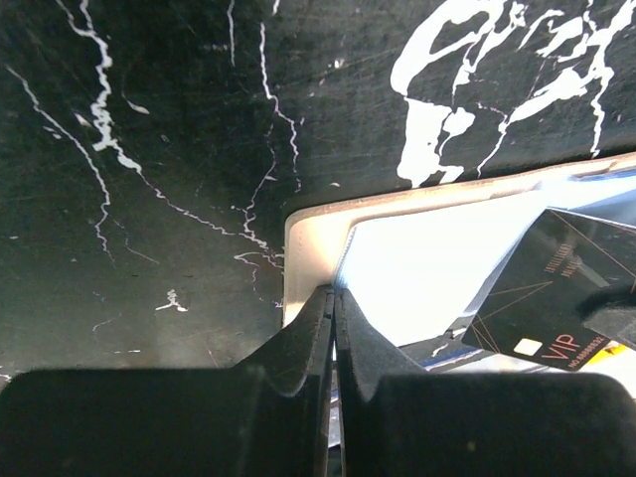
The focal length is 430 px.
### What's the depth of point (559, 326) in this frame?
165 millimetres

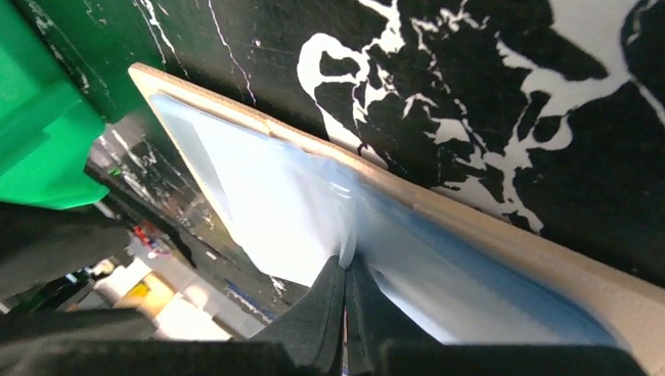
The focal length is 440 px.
### What's the depth of point (404, 257) in this frame?
111 millimetres

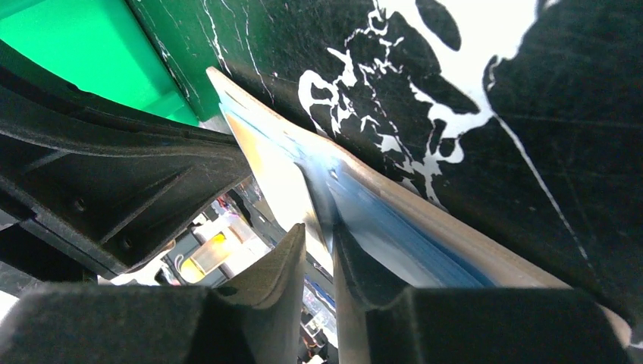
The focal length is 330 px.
### What's the depth of point (436, 175) in this frame?
76 millimetres

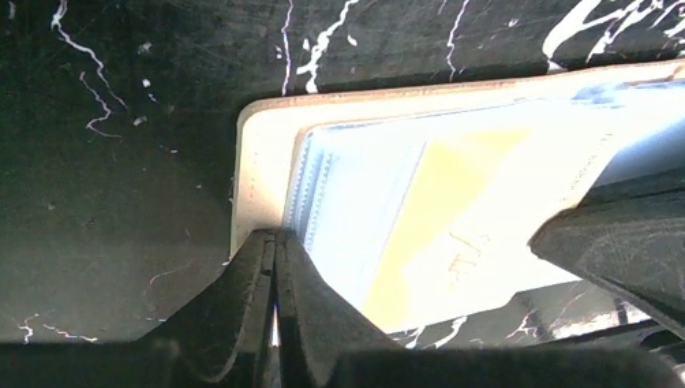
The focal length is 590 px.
### What's the depth of point (535, 261) in this frame?
191 millimetres

